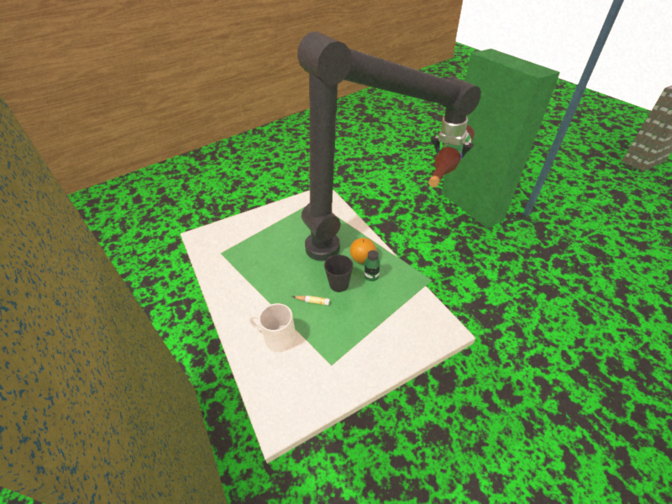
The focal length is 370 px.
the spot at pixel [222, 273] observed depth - 44 inches
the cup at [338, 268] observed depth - 42 inches
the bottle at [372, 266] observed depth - 41 inches
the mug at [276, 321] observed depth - 38 inches
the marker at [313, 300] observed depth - 40 inches
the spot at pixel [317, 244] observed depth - 44 inches
